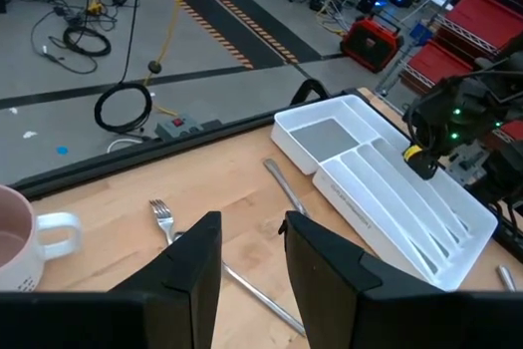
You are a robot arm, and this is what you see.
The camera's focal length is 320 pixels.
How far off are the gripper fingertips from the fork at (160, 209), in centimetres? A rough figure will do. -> ~33 centimetres
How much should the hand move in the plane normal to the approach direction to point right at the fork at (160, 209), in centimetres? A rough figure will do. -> left 10 centimetres, down 14 centimetres
